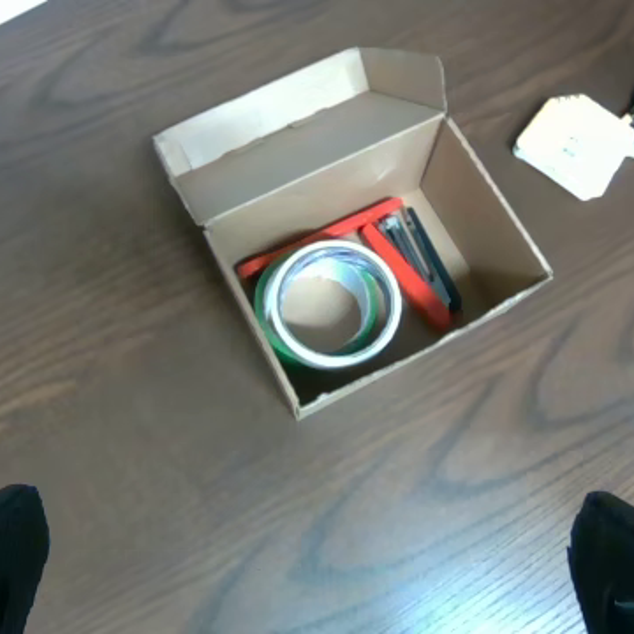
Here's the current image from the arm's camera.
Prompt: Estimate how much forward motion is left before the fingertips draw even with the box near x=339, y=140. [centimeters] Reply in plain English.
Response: Around 37.3 cm to go.

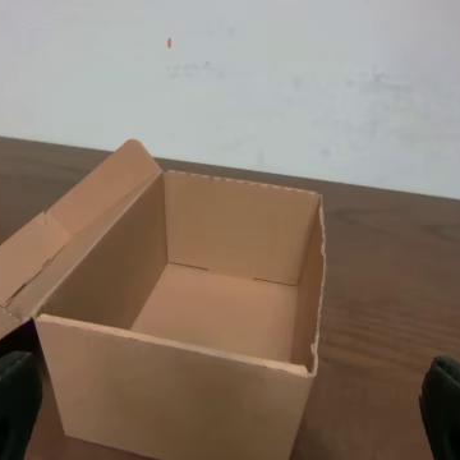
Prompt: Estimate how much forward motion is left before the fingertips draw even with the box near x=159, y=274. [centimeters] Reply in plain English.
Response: Around 26.6 cm to go.

